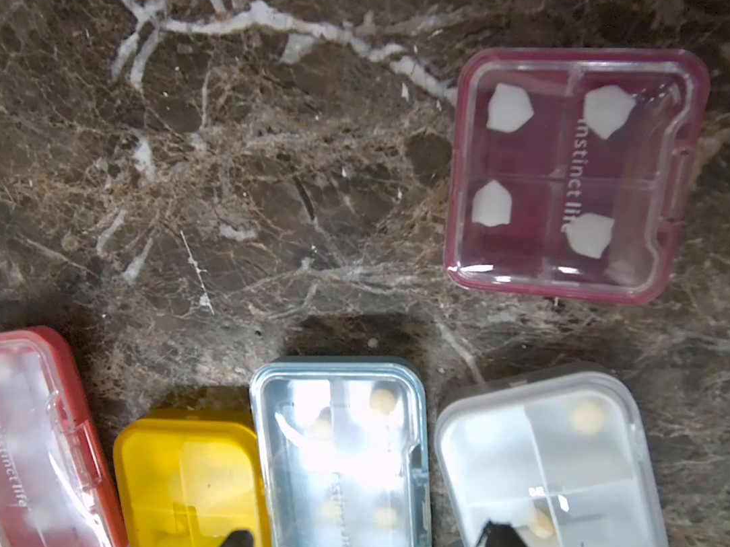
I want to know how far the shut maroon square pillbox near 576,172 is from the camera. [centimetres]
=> Approximately 14.7cm.
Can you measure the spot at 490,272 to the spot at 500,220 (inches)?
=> Approximately 0.6in.
